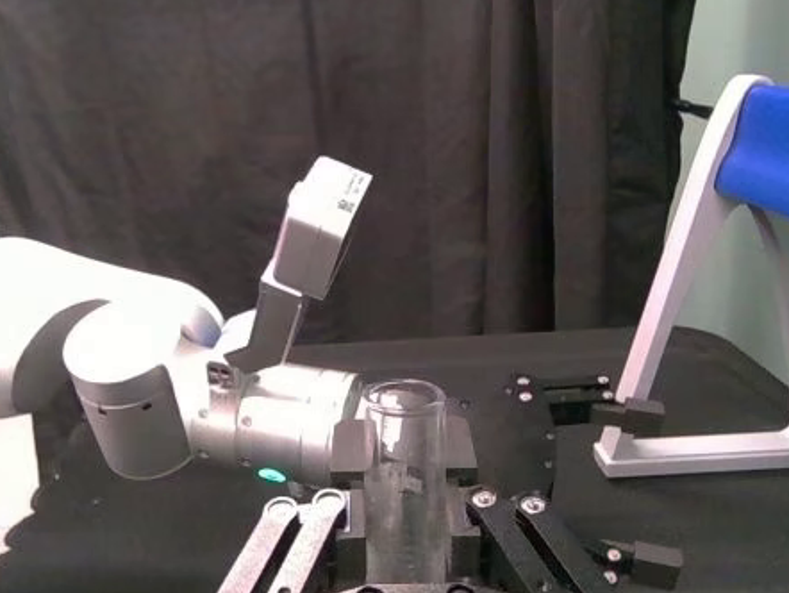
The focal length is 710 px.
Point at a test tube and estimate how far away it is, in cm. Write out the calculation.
Position in the image: (406, 481)
Endpoints: (364, 482), (444, 480)
Span in pixels = √((444 − 364)² + (482 − 480)²) = 80 px
True span ≈ 1.7 cm
Depth = focal length × true span / span in pixels = 710 × 1.7 / 80 = 15.1 cm
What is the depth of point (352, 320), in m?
1.254
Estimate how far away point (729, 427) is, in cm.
54.4
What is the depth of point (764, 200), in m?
0.403
